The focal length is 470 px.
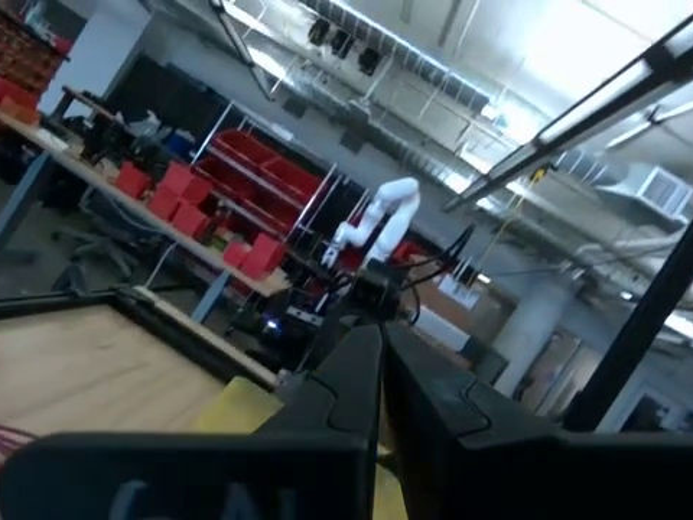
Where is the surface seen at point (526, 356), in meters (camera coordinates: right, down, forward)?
(1.770, 0.946, 4.600)

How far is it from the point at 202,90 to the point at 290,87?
2.862 feet

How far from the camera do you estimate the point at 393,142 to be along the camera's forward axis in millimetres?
4642

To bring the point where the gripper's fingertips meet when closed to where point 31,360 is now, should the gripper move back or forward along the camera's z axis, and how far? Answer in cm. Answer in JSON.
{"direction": "forward", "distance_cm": 38.0}

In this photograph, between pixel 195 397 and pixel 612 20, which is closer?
pixel 195 397

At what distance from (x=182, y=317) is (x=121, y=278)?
2.96 m

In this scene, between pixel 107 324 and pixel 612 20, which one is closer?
pixel 107 324

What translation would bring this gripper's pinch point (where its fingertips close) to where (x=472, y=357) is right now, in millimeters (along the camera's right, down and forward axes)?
(858, 649, 3100)

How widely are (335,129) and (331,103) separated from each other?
9.94 inches

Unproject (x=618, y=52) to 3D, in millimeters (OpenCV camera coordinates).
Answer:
(1512, -1151, 2598)

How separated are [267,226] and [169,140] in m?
1.10

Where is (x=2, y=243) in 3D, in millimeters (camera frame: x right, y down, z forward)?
(-1969, -95, 2634)

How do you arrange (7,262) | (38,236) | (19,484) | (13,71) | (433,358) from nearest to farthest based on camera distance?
(19,484) < (433,358) < (7,262) < (38,236) < (13,71)

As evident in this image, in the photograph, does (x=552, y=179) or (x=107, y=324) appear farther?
(x=552, y=179)

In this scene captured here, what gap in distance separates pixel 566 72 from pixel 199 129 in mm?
3114

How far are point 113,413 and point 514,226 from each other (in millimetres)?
4593

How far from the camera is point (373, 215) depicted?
241.9 centimetres

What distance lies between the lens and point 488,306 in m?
4.62

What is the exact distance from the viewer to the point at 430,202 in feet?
15.24

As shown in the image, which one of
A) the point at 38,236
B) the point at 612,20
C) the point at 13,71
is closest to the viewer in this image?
the point at 612,20

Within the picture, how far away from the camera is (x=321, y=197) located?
4553 millimetres

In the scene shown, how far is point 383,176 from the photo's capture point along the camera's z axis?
4.72 m

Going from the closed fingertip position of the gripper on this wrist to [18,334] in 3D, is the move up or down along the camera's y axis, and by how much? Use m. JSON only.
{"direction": "down", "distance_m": 0.064}

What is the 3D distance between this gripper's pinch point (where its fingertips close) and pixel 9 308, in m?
0.59

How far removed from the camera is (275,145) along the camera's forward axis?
15.254 feet

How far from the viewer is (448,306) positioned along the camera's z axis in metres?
2.71

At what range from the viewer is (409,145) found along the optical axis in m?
4.58
